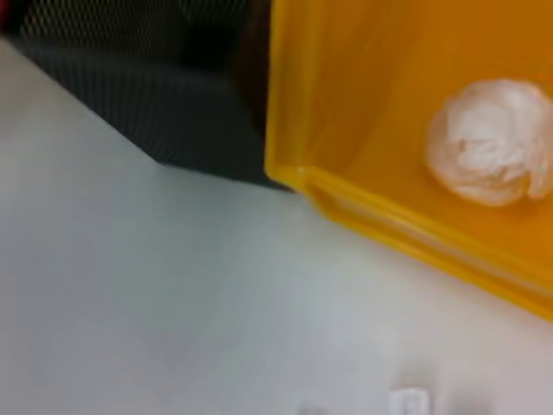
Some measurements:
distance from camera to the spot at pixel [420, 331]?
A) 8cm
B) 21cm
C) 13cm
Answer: B)
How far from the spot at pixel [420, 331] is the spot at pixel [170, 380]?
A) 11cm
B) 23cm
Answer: A)
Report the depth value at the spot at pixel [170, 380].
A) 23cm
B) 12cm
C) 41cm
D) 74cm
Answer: A)
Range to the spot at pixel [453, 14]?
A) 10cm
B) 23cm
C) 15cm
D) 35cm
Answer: B)
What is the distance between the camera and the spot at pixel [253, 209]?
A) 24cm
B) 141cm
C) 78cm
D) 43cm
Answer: A)
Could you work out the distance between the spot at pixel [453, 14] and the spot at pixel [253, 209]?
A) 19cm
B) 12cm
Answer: B)
